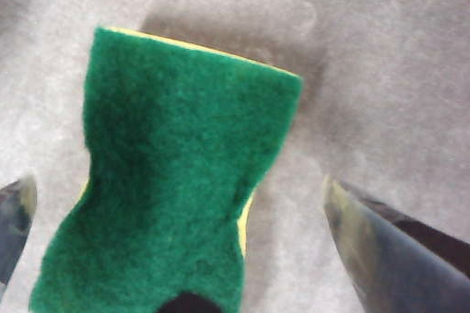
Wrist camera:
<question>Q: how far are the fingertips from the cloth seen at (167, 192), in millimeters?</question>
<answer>7 mm</answer>
